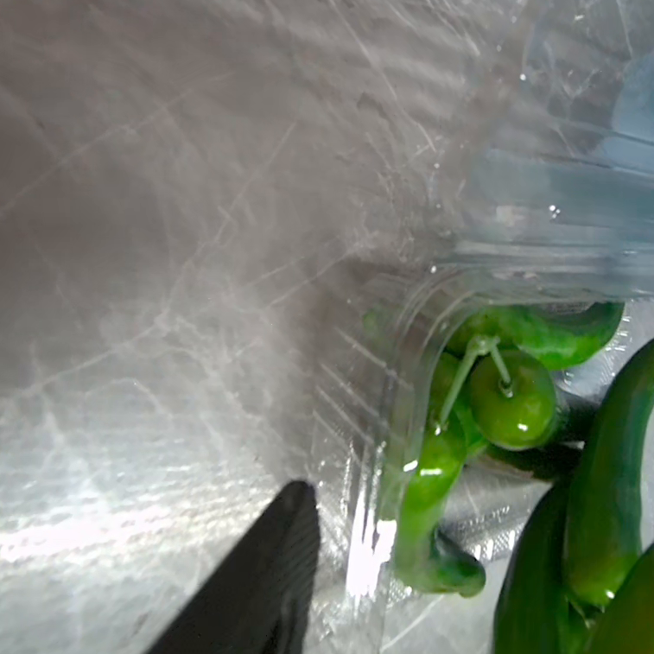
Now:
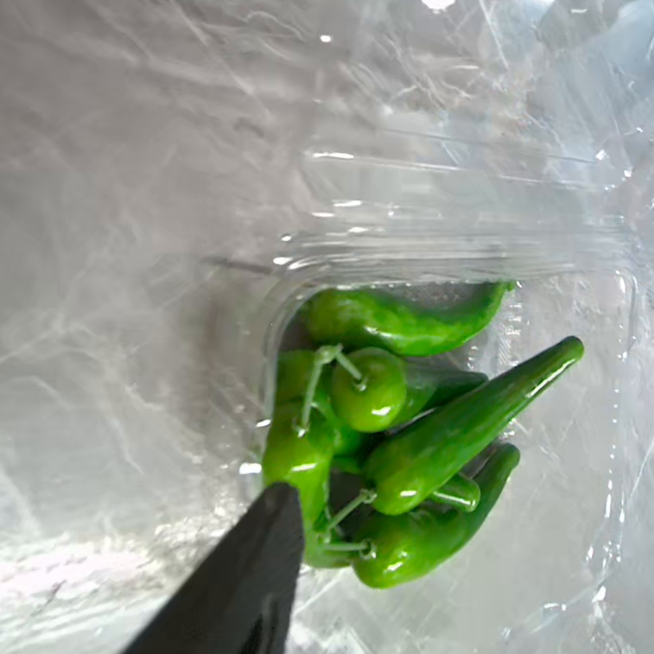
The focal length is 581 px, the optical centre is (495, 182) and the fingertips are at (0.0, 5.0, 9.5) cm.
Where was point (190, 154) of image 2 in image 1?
[309, 131]
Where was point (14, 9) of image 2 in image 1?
out of view
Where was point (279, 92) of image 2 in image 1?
[405, 66]
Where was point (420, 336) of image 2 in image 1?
[551, 348]
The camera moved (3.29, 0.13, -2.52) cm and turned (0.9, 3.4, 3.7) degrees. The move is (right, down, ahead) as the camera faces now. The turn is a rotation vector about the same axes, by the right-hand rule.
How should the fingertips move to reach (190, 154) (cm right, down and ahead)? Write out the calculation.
Same point in image 1: (309, 131)
Lens distortion: small
Without the rotation = (309, 131) rotated by (-0.9, -3.4, -3.7) degrees = (268, 153)
Parallax in x = 268 - 190 = 78 px
Pixels from centre = 268 - 495 = -227 px
Depth = (focal length * move right - pixels from centre * move ahead) / parallax = (581 * 3.29 - (-227) * (-2.52)) / 78 = (1911.49 - 572.04) / 78 = 1339.45 / 78 = 17.2 cm
Right of the camera = (x - centre x) * depth / focal length = (190 - 495) * 17.2 / 581 = -9.0 cm
Down from the camera = (y - centre y) * depth / focal length = (154 - 182) * 17.2 / 581 = -0.8 cm
From the fingertips = (right, down, depth) - fingertips = (-9.0, -0.8, 17.2) - (0.0, 5.0, 9.5) = (-9.0, -5.8, 7.7) cm
Between the fingers? no
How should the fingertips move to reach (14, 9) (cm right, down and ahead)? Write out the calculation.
Same point in image 1: out of view, so can't triangulate
Estimated depth: about 14.0 cm
Right of the camera: about -11.6 cm
Down from the camera: about -3.9 cm
From the fingertips = (right, down, depth) - fingertips = (-11.6, -3.9, 14.0) - (0.0, 5.0, 9.5) = (-11.6, -8.9, 4.5) cm
Between the fingers? no
